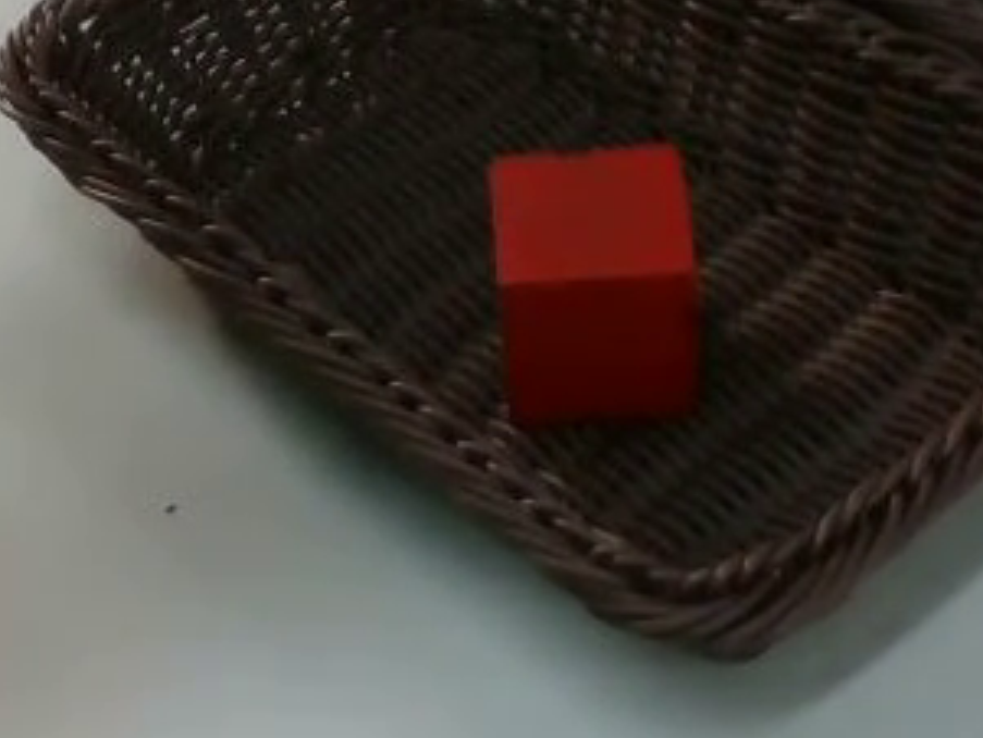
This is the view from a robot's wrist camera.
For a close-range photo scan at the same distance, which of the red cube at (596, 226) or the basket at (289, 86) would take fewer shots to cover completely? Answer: The red cube.
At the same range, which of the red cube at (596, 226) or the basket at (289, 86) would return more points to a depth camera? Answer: The basket.
